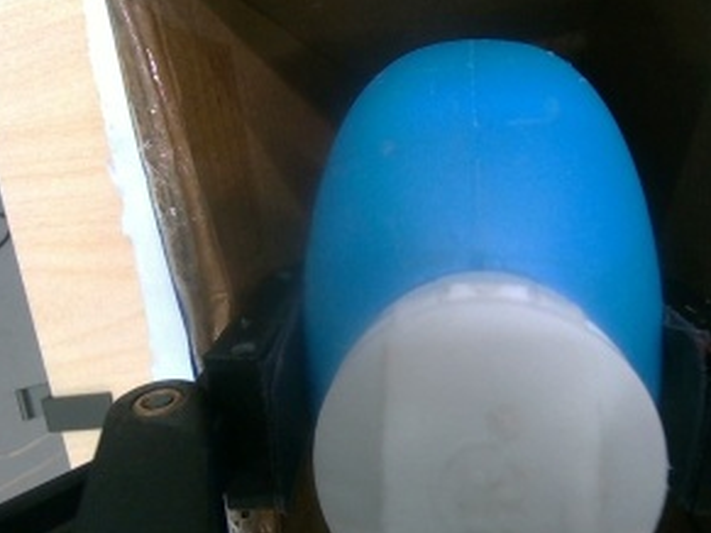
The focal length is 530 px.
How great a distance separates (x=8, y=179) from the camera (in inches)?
12.21

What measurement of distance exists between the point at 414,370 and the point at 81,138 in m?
0.283

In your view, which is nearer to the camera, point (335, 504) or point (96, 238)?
point (335, 504)

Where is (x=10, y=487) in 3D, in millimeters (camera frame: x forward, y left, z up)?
(1377, 832, -539)

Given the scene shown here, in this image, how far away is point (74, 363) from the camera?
32.6cm

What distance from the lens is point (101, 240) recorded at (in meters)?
0.298

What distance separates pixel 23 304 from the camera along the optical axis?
1274 mm

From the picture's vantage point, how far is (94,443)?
13.10 inches

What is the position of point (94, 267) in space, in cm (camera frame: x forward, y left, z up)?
(30.5, 14.2, -0.1)

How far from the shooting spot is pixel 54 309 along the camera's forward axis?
0.321m

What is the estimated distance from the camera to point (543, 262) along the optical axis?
70 millimetres

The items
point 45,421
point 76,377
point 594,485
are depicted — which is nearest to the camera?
point 594,485

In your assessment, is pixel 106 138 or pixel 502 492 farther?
pixel 106 138

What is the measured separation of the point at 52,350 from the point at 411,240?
321 mm

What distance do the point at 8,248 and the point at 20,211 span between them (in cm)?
110.3

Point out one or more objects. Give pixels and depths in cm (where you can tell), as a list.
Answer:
- white cap [492,424]: 5.5 cm
- blue bottle [480,179]

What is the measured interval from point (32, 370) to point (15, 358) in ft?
0.168

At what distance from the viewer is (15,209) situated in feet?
1.028
